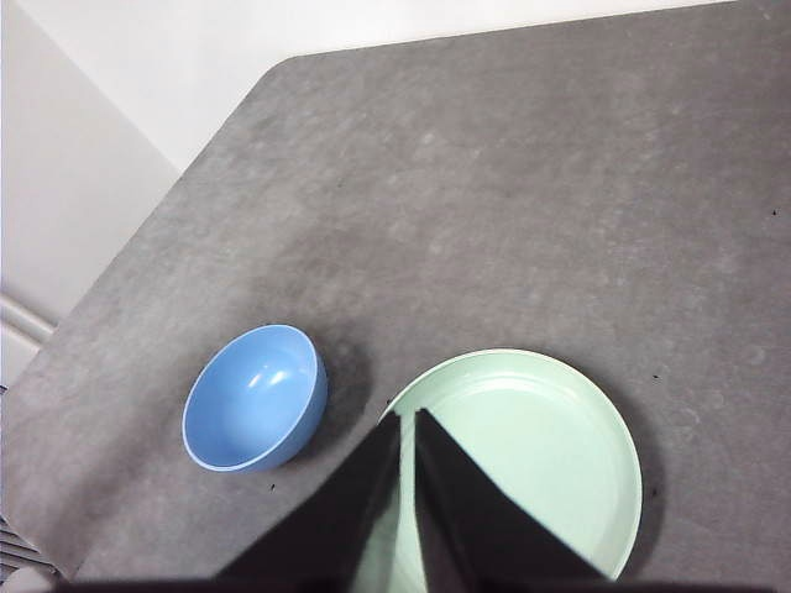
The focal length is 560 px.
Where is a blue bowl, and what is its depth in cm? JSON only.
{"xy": [253, 397], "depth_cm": 53.0}
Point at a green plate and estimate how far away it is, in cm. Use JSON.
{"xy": [532, 445], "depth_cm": 40.6}
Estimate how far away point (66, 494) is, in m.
0.576
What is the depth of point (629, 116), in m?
0.555
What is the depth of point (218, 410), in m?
0.514
